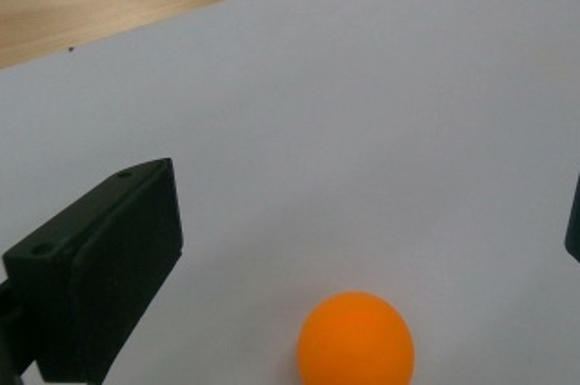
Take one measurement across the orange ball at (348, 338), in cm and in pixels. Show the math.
Physical size ≈ 3.6 cm
Opposite edges: (299, 338), (410, 338)
Size in pixels = 410 - 299 = 111 px
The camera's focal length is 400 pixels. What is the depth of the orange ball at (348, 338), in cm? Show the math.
Depth = focal length × physical size / size in pixels = 400 × 3.6 / 111 = 13.0 cm
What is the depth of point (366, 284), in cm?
16.9
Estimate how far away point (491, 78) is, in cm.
25.6
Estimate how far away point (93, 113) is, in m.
0.197
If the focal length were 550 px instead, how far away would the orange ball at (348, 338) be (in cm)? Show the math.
Depth = focal length × physical size / size in pixels = 550 × 3.6 / 111 = 17.8 cm
